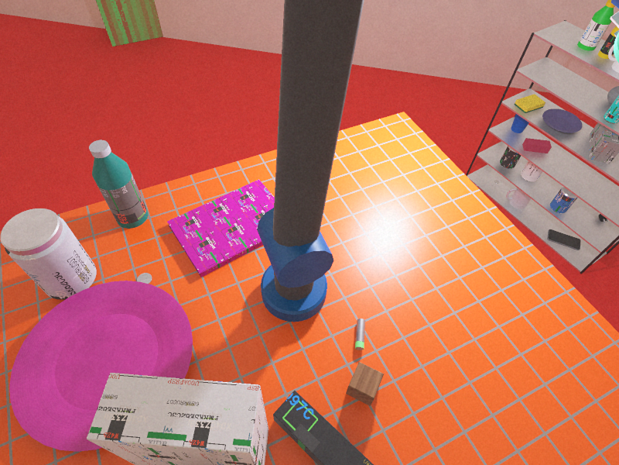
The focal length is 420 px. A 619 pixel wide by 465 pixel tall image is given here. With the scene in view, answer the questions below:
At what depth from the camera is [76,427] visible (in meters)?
0.584

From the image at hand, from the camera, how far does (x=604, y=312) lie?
5.720 ft

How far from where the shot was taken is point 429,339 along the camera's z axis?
0.692 metres

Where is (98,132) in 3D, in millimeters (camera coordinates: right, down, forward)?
(-1172, -553, 2313)

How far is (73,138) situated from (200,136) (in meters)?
0.685

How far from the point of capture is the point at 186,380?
435 millimetres

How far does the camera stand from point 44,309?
70.2 centimetres

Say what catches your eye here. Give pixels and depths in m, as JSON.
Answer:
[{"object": "bottle", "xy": [117, 186], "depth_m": 0.722}, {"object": "book", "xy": [223, 227], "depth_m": 0.801}, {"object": "jar", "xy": [48, 253], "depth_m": 0.618}, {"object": "box", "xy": [181, 421], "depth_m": 0.410}]

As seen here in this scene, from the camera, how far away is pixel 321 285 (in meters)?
0.708

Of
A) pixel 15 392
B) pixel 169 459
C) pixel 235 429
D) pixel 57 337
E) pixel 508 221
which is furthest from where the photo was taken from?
pixel 508 221

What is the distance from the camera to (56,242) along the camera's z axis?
62.5cm

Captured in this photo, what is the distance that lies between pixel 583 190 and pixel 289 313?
160.9 cm

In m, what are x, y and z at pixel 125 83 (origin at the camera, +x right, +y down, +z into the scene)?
(-1.148, -0.931, 2.600)

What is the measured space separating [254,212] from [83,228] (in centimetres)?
32.9

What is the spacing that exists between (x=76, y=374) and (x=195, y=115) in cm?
203.2

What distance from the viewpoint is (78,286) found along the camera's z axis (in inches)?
27.57

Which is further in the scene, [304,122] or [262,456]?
[262,456]

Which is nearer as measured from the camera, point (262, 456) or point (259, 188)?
point (262, 456)
